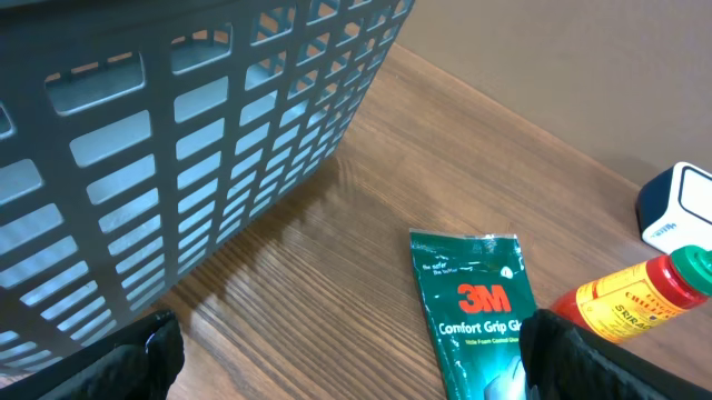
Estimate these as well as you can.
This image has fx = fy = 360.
1. The green packet, left or right of the fingertips, and how much?
(a) right 11.6 cm (b) left 11.6 cm
(a)
2. How far would my fingertips travel in a straight line to get to the yellow bottle?
(a) 33.9 cm (b) 17.9 cm (c) 64.2 cm (d) 9.4 cm
(a)
3. What's the forward offset of the green packet from the fingertips along the tool axis?
(a) 19.1 cm (b) 33.8 cm
(a)
